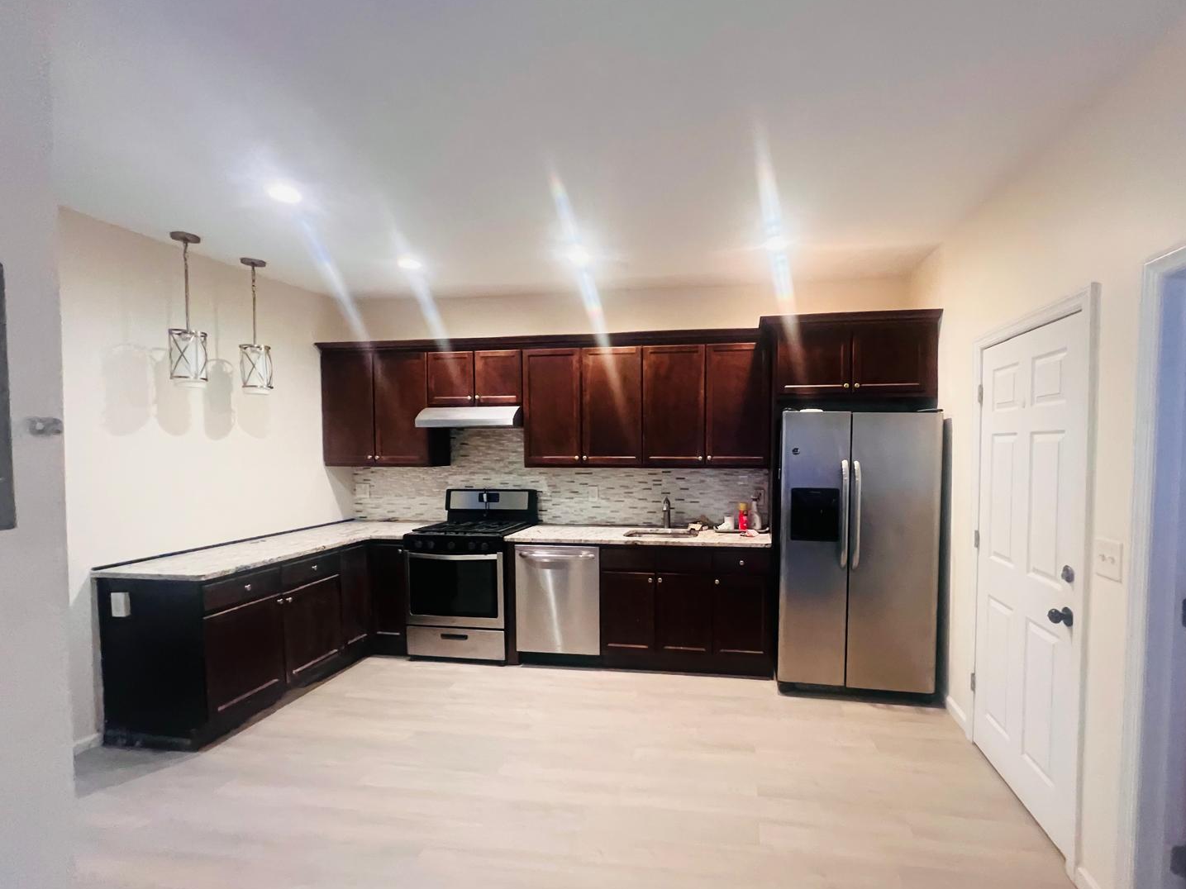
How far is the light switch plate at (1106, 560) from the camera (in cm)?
176.2
